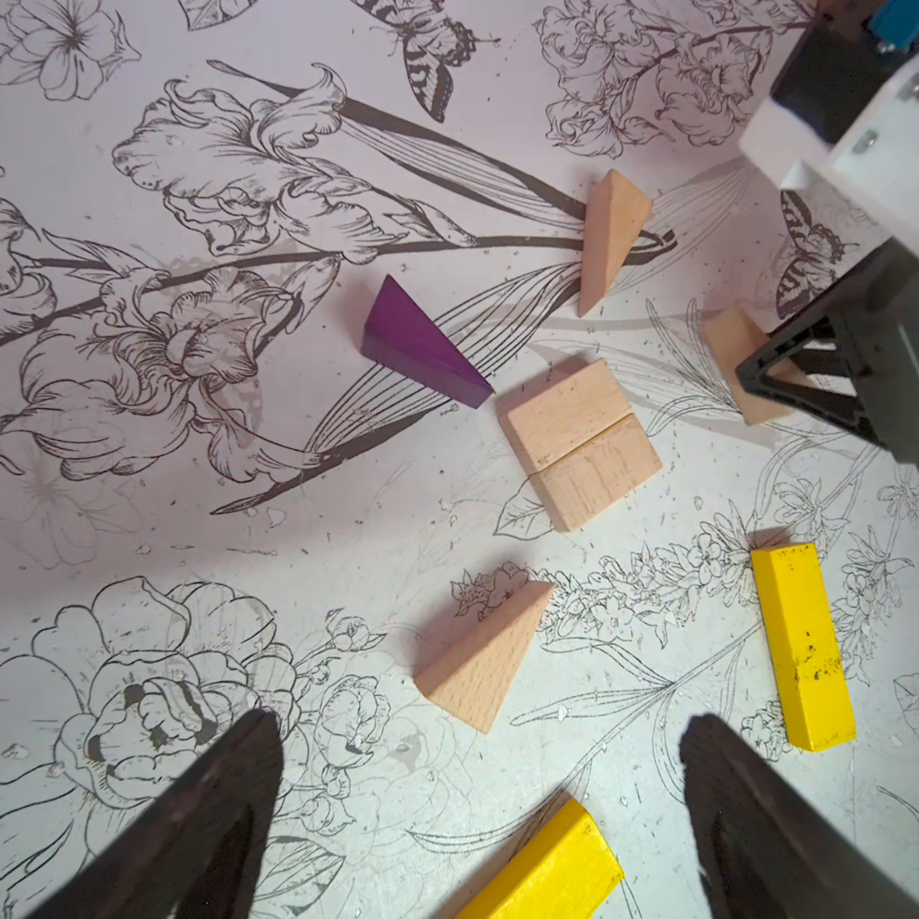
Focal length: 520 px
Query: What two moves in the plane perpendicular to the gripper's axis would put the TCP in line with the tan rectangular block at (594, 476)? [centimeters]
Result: 5 centimeters right; 3 centimeters down
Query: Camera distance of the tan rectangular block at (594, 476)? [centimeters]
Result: 24 centimeters
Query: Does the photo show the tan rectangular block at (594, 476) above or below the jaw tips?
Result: above
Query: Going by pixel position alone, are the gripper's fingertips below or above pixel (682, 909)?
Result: above
